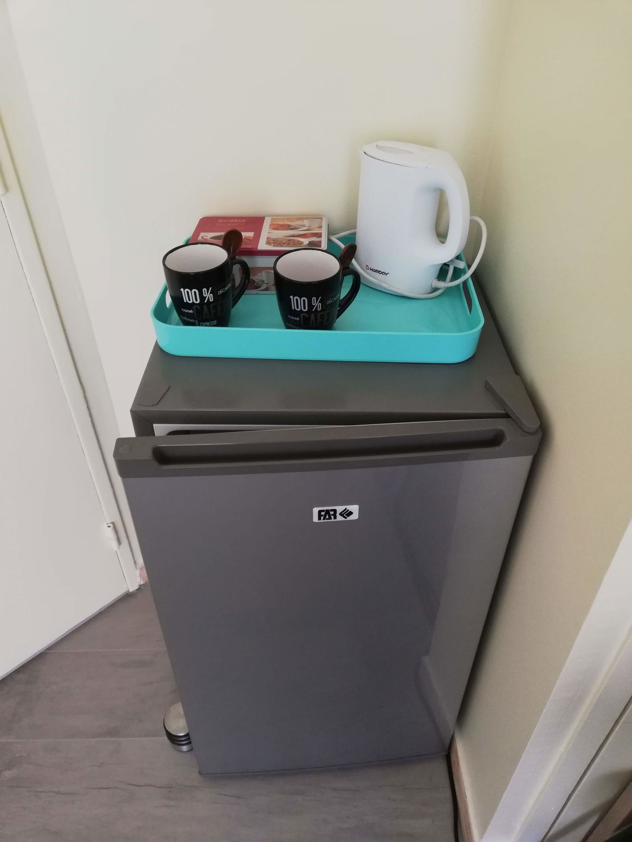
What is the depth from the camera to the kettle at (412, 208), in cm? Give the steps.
Edge pixels: (411, 143), (411, 293)
Physical size across the line of sight ≈ 22.4 cm
Size in the image = 293 − 143 = 150 px
Focal length ≈ 660 px
Distance = focal length × physical size / size in the image = 660 × 22.4 / 150 = 98.6 cm
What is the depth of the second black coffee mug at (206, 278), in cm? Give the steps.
Edge pixels: (226, 233), (226, 326)
Physical size across the line of sight ≈ 12.8 cm
Size in the image = 326 − 233 = 93 px
Distance = focal length × physical size / size in the image = 660 × 12.8 / 93 = 90.8 cm
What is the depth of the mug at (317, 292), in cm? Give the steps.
Edge pixels: (274, 282), (360, 282)
Physical size across the line of sight ≈ 11.5 cm
Size in the image = 360 − 274 = 86 px
Distance = focal length × physical size / size in the image = 660 × 11.5 / 86 = 88.3 cm
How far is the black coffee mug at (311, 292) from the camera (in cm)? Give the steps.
Edge pixels: (274, 284), (360, 284)
Physical size across the line of sight ≈ 11.5 cm
Size in the image = 360 − 274 = 86 px
Distance = focal length × physical size / size in the image = 660 × 11.5 / 86 = 88.3 cm
